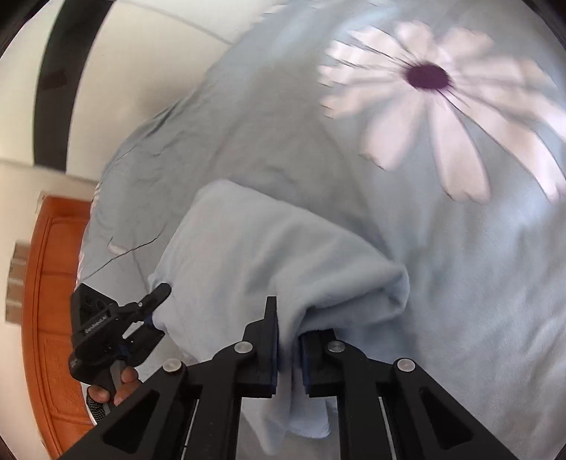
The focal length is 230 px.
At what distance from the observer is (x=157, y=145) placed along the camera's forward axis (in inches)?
21.96

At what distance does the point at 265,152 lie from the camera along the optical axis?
22.9 cm

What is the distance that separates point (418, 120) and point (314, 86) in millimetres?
120

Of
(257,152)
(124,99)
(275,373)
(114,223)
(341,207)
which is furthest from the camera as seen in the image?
(124,99)

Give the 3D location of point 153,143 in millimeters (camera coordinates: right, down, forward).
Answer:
(-381, -260, 568)

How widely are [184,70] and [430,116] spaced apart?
3.084 feet

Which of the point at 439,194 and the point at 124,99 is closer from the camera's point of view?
the point at 439,194

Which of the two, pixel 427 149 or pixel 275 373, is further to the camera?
pixel 427 149

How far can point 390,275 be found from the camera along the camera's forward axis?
0.092 metres

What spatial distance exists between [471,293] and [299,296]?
3.49 inches

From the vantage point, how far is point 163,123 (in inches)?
23.01

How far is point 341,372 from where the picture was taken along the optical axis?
2.55 inches

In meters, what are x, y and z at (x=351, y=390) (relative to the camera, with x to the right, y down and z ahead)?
(0.020, 0.046, 0.053)

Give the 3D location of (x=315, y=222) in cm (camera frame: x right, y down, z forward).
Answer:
(1.9, -0.4, 13.1)

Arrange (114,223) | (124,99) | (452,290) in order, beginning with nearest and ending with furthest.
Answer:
1. (452,290)
2. (114,223)
3. (124,99)

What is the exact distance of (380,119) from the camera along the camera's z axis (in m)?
0.141

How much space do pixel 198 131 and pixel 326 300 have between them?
42.8 centimetres

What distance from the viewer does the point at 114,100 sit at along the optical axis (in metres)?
0.676

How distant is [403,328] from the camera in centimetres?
10.6

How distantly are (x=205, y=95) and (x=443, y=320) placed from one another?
21.91 inches

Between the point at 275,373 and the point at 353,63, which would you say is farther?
the point at 353,63

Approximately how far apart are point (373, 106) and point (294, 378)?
0.598 feet

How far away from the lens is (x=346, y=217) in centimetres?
14.9
